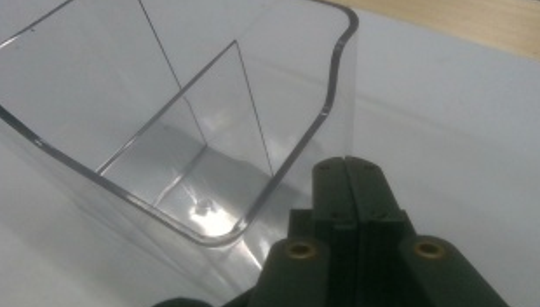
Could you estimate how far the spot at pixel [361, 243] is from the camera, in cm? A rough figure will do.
7 cm.
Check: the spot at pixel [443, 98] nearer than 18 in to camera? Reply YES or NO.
YES.
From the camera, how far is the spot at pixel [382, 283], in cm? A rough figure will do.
7 cm.
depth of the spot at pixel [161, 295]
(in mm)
161 mm.
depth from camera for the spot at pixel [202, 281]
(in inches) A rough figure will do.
6 in.
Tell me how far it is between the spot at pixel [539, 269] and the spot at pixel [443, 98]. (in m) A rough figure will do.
0.10 m.
